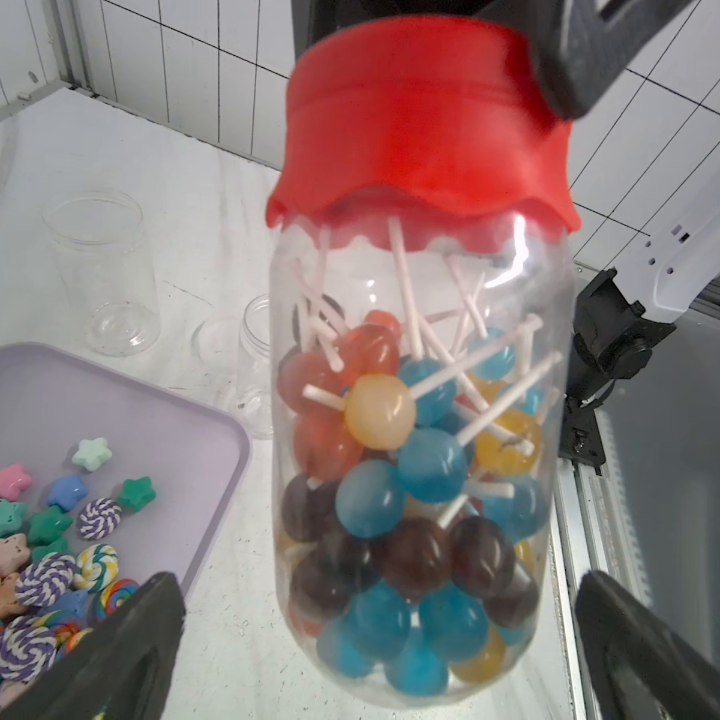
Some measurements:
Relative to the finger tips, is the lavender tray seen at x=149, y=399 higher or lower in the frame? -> higher
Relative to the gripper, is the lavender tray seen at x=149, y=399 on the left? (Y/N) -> Y
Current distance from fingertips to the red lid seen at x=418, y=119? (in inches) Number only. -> 3.6
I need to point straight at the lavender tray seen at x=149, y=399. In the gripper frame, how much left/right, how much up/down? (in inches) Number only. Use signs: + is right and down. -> -7.4, 3.7
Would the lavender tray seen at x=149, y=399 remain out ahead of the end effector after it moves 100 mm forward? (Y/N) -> Y
